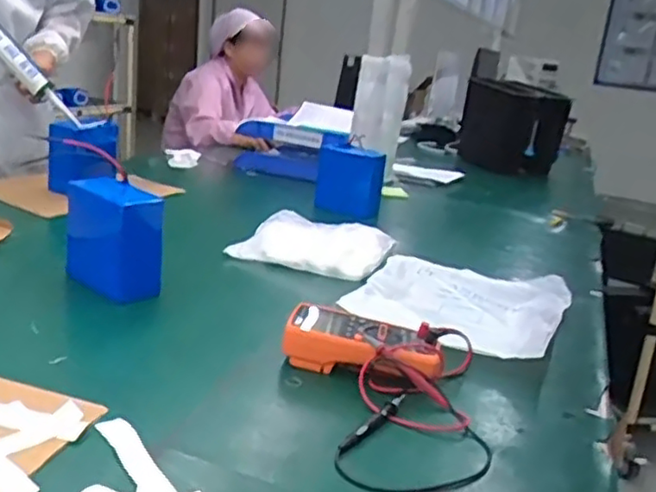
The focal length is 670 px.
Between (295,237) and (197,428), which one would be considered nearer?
(197,428)

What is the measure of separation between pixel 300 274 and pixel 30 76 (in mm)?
621

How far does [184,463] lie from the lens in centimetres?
58.5

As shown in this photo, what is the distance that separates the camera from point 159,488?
539 mm

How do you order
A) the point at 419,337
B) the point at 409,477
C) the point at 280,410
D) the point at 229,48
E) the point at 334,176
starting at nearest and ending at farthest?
1. the point at 409,477
2. the point at 280,410
3. the point at 419,337
4. the point at 334,176
5. the point at 229,48

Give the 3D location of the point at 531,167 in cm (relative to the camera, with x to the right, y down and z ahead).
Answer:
(69.0, -26.5, 228.1)

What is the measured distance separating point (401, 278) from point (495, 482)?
43.7 cm

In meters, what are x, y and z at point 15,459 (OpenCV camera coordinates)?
(-0.262, 0.179, 0.555)

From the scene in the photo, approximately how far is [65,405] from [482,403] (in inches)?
17.23

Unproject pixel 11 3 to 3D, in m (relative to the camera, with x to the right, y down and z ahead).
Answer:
(-0.608, -0.466, 1.270)

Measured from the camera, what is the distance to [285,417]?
68.9 cm

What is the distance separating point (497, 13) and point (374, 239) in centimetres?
135.9

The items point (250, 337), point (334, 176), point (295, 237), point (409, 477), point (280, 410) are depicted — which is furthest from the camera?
point (334, 176)

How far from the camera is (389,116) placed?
5.212ft

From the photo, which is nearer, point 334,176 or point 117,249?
point 117,249

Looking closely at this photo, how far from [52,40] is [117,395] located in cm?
93.2

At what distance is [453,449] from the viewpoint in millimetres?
659

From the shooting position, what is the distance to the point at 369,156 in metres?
1.372

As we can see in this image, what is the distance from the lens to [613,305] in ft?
6.550

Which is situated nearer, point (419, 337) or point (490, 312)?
point (419, 337)

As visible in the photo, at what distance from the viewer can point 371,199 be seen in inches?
56.00

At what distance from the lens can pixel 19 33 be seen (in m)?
1.290

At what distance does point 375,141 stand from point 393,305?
0.709 m
